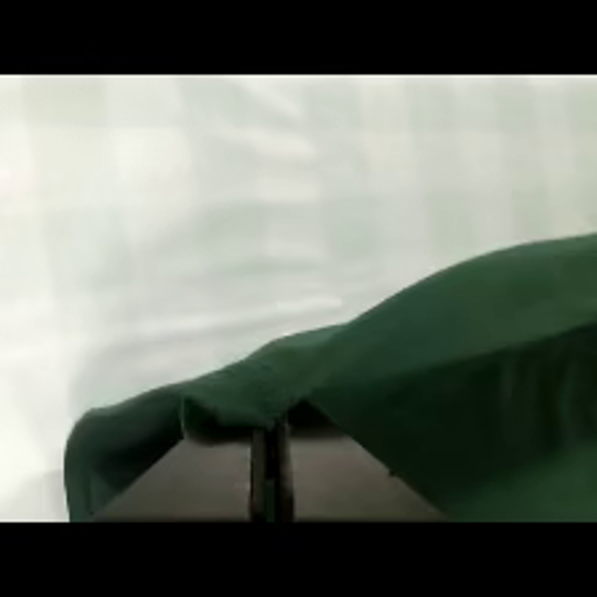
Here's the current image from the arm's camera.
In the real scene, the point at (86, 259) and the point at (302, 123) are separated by 15.0 centimeters, point to point.
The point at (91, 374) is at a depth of 30.4 centimeters.
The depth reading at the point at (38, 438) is 29.0 centimeters.
